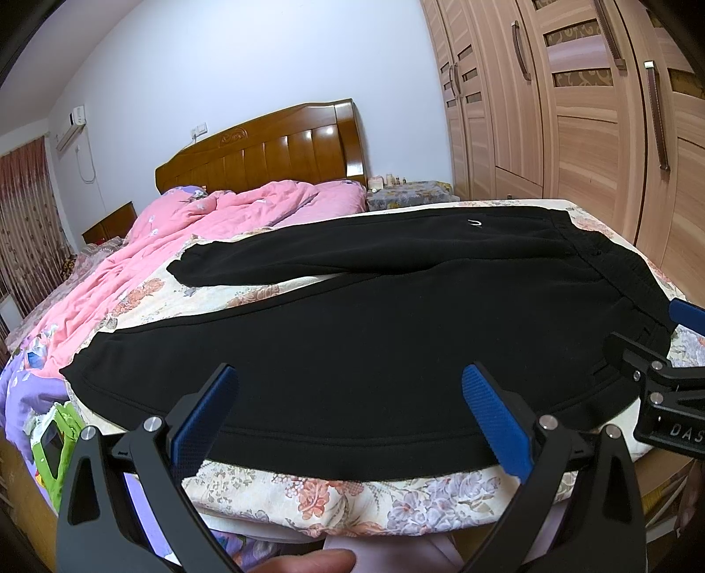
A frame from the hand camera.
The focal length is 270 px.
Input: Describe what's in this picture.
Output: A pair of black trousers lies spread out on a floral-covered surface in a bedroom, with gripper jaws in front and a bed with pink bedding and wooden wardrobe doors behind.
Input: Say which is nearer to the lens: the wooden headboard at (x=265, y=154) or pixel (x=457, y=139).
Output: Pixel (x=457, y=139)
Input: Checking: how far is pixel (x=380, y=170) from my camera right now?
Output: 1.75 m
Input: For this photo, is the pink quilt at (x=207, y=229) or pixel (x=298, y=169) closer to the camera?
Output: The pink quilt at (x=207, y=229)
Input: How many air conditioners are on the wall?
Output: There is one air conditioner on the wall.
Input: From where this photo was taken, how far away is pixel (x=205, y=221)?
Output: 1.10 m
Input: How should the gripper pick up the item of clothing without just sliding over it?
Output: Pinch a raised edge or fold
